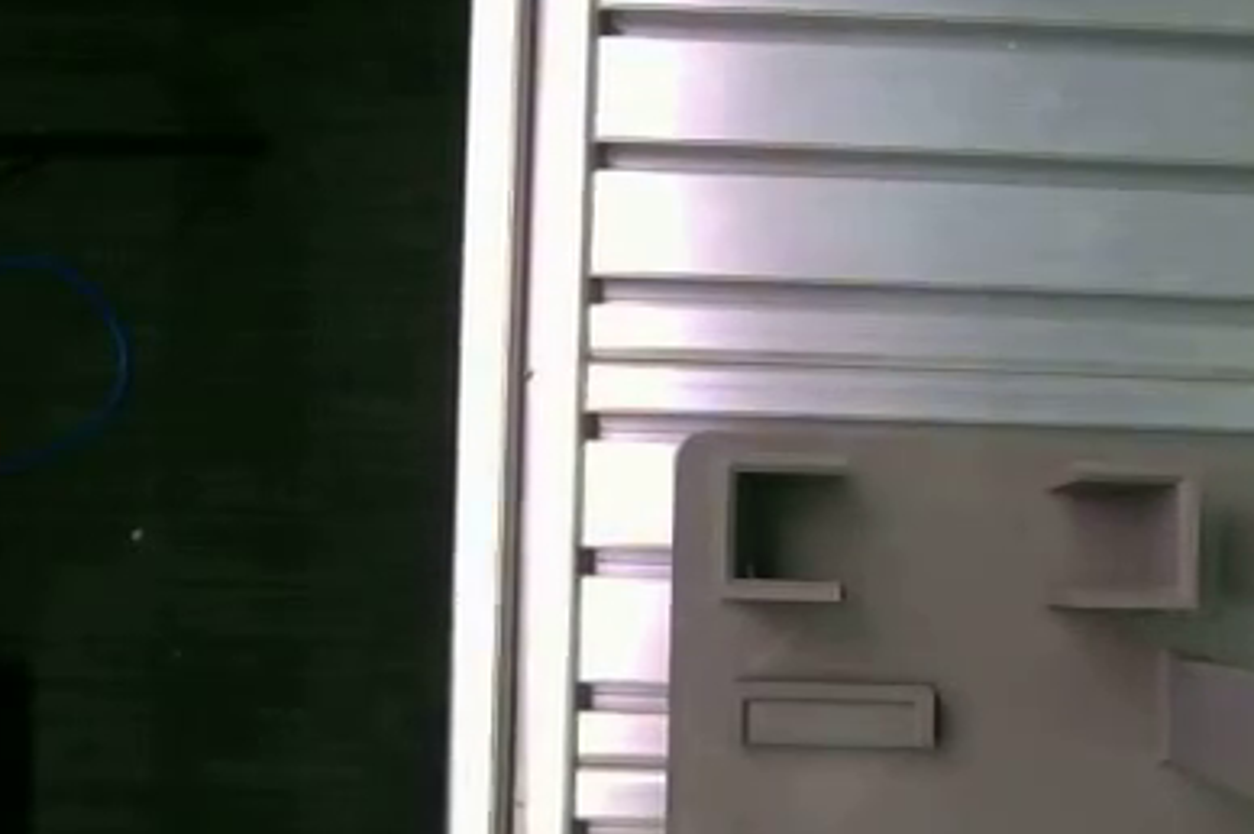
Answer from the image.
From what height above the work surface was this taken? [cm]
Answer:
37.6
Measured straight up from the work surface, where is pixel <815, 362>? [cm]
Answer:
0.0
